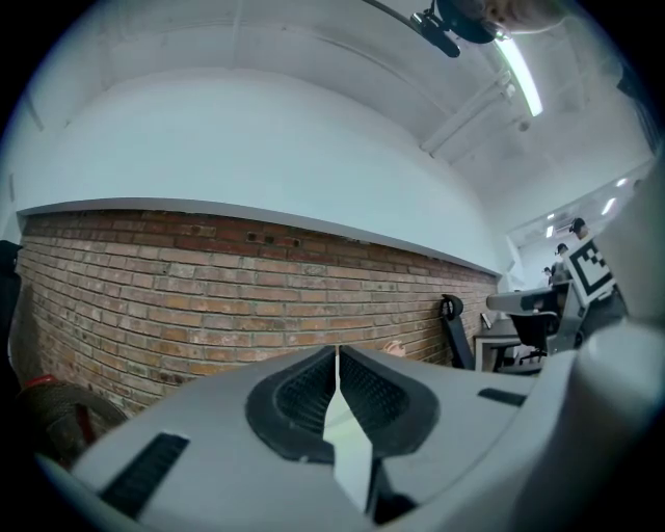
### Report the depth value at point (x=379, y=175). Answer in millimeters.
871 mm

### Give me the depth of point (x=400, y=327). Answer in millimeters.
793 mm

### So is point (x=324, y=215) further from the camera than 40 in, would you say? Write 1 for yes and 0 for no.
0

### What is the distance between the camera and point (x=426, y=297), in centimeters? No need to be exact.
95 cm

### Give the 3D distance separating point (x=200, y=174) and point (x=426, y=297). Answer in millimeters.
1365 mm

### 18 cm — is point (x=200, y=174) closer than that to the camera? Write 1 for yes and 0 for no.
0

